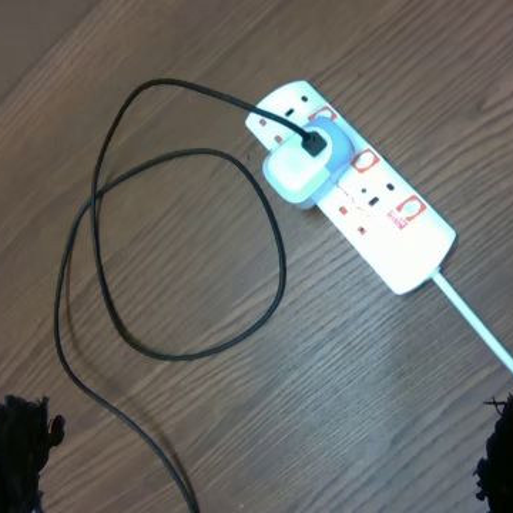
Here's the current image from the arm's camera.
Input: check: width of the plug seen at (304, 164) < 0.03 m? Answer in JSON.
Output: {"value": false}
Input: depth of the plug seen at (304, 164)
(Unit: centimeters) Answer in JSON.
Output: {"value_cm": 35.1}
